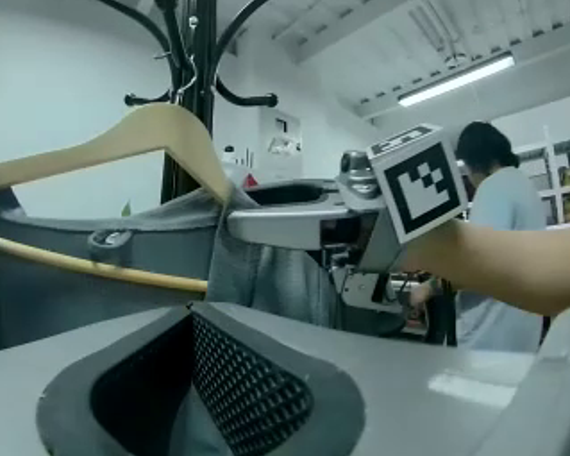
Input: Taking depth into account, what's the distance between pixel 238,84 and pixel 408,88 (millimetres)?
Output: about 2319 millimetres
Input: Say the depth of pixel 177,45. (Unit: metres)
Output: about 0.201 metres
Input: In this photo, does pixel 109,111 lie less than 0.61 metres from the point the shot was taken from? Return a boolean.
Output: false
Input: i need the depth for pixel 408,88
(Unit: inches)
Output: about 123.5 inches
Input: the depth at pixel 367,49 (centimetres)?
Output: about 234.2 centimetres
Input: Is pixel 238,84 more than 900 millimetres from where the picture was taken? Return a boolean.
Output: true
